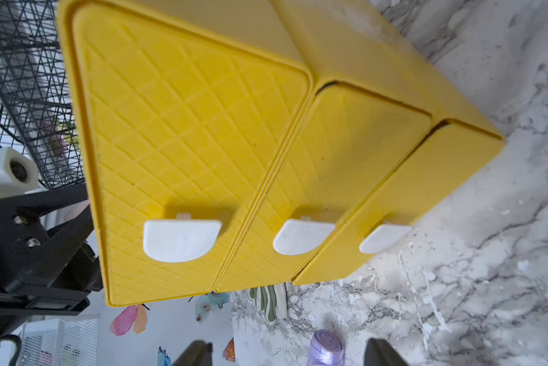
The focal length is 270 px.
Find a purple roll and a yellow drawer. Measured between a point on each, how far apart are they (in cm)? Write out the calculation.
Purple roll: pixel (324, 353), depth ≈ 28.7 cm
Yellow drawer: pixel (459, 148), depth ≈ 15.5 cm
Gap in the image plane ≈ 18.8 cm
Depth gap = 28.7 - 15.5 = 13.2 cm
Total distance = √(gap in the image plane² + depth gap²) = √(18.8² + 13.2²) = 23.0 cm
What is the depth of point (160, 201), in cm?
12.1
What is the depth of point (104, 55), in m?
0.072
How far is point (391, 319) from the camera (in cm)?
24.5
